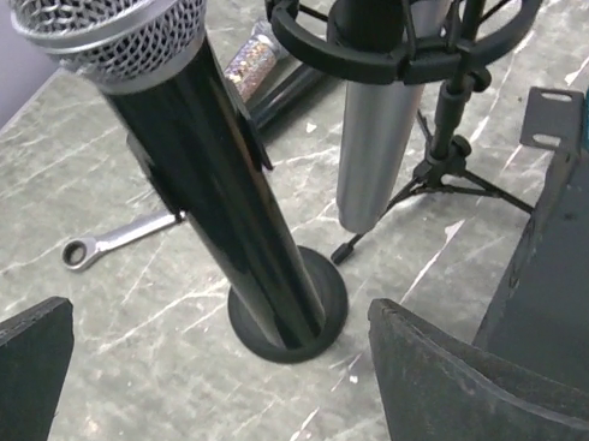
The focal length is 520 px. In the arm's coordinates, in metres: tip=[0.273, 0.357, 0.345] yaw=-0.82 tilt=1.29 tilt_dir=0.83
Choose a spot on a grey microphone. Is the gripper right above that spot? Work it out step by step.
Grey microphone: pixel (382, 106)
Spot straight below the gripper: (331, 413)
Offset right in the picture ≈ 0.056 m
Offset up in the picture ≈ 0.101 m
Picture right, in the arm's axes = (cos(yaw), sin(yaw)) = (cos(-0.82), sin(-0.82)) = (0.682, -0.731)
Picture up, in the arm's axes = (-sin(yaw), cos(yaw)) = (0.731, 0.682)
Move = offset right * picture right + offset up * picture up = 0.056 * (0.682, -0.731) + 0.101 * (0.731, 0.682) = (0.112, 0.028) m
New position = tip + move = (0.273, 0.357) + (0.112, 0.028) = (0.385, 0.385) m
Distance to move = sqrt(0.112^2 + 0.028^2) = 0.115 m
Lined up (within 0.02 m)? 0.115 >= 0.02, so no
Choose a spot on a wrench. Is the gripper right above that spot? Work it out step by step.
Wrench: pixel (84, 250)
Spot straight below the gripper: (331, 413)
Offset right in the picture ≈ -0.246 m
Offset up in the picture ≈ 0.168 m
Picture right, in the arm's axes = (cos(yaw), sin(yaw)) = (cos(-0.82), sin(-0.82)) = (0.682, -0.731)
Picture up, in the arm's axes = (-sin(yaw), cos(yaw)) = (0.731, 0.682)
Move = offset right * picture right + offset up * picture up = -0.246 * (0.682, -0.731) + 0.168 * (0.731, 0.682) = (-0.045, 0.294) m
New position = tip + move = (0.273, 0.357) + (-0.045, 0.294) = (0.228, 0.651) m
Distance to move = sqrt((-0.045)^2 + 0.294^2) = 0.297 m
Lined up (within 0.02 m)? 0.297 >= 0.02, so no
